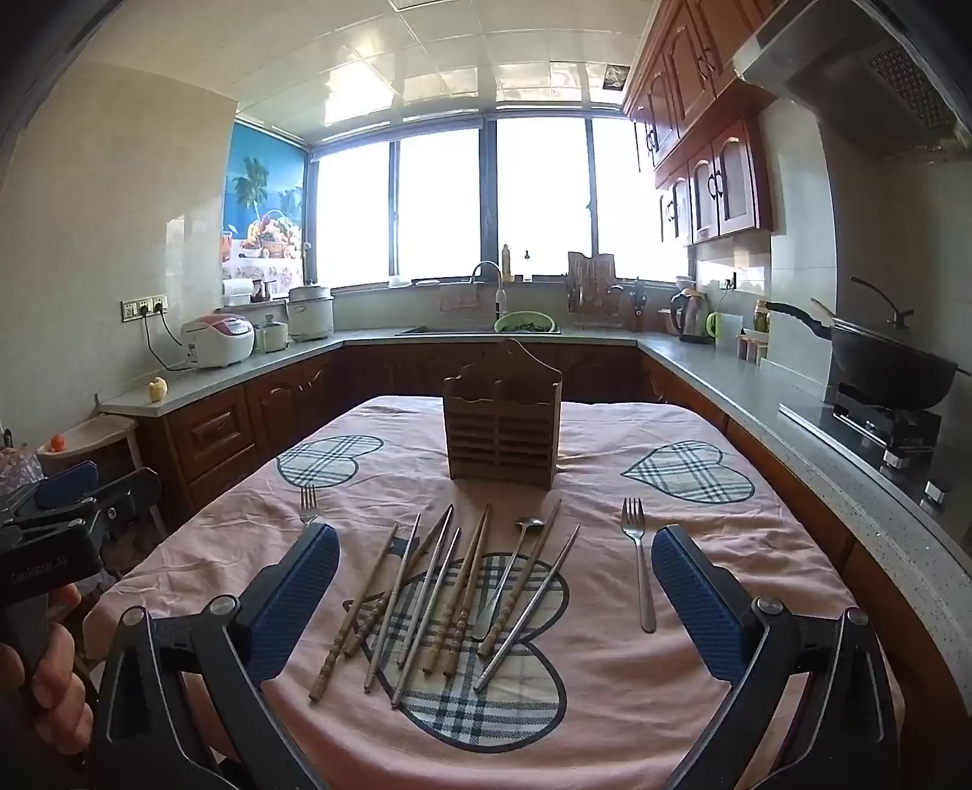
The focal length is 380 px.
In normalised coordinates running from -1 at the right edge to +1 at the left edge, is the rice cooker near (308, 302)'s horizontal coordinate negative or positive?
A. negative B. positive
B

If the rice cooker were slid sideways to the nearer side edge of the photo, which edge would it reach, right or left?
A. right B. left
B

